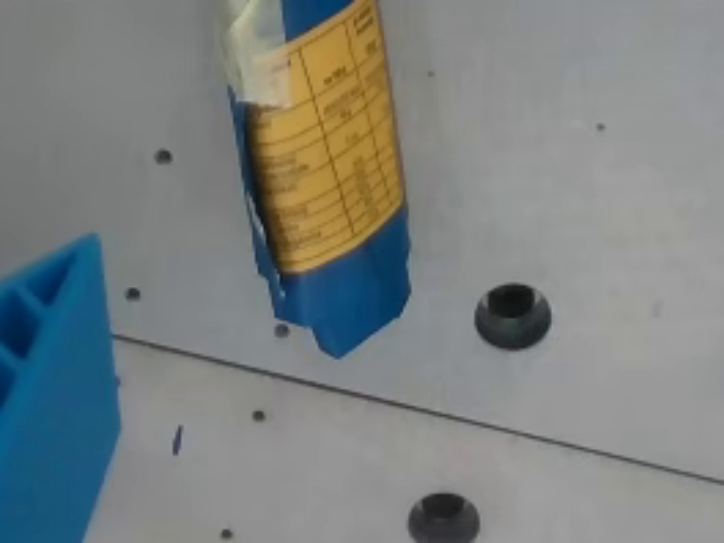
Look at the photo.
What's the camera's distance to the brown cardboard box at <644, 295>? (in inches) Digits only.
Not in this picture
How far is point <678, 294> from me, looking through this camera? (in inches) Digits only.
15.3
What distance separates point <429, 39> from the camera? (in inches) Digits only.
14.3
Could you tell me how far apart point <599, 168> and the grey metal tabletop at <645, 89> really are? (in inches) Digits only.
0.8
